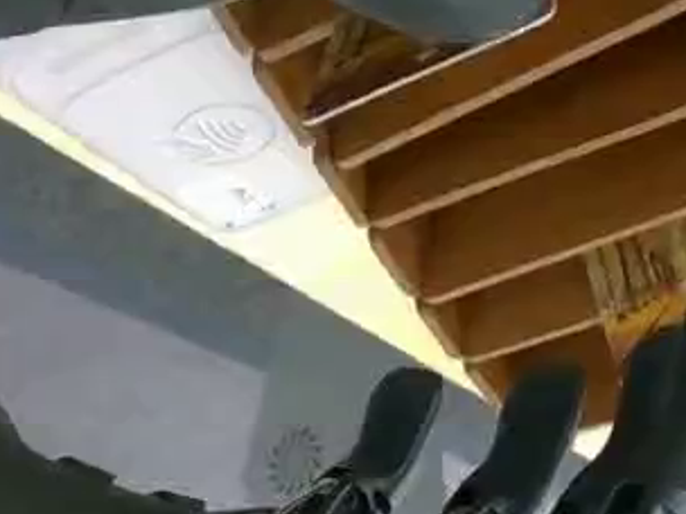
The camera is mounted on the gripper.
Q: Quick one: depth of the surface at x=617, y=34? No need to be exact. Say it as you would aloud.
A: Twenty-one centimetres
Q: For my depth test, please say which of the surface at x=669, y=104 and the surface at x=199, y=395 is the farther object.
A: The surface at x=199, y=395
Q: Which has the larger distance to the camera, the surface at x=332, y=280 or the surface at x=5, y=346?
A: The surface at x=5, y=346
Q: Distance between the surface at x=199, y=395 and the surface at x=195, y=307 please
No need to be exact. Say it as you would aloud.
A: Thirty-five centimetres
Q: Farther one, the surface at x=116, y=406 or the surface at x=195, y=307?
A: The surface at x=116, y=406
Q: Find the distance between the surface at x=617, y=34 and the surface at x=5, y=346. No need to be exact. Say it as you would aloud.
A: One hundred ninety-one centimetres
Q: How far off is the surface at x=116, y=406 from the surface at x=669, y=104? No need to be exact. Say it as you would aloud.
A: Two hundred eleven centimetres
